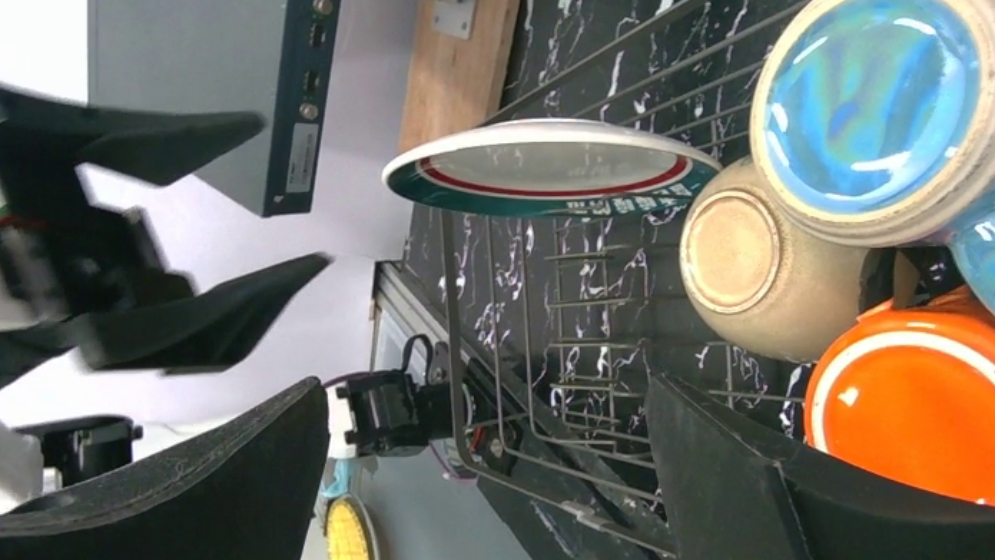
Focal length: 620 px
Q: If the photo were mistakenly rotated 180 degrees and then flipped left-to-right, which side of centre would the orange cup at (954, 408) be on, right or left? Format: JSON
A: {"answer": "right"}
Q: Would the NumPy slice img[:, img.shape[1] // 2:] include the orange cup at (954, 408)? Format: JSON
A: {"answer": "yes"}
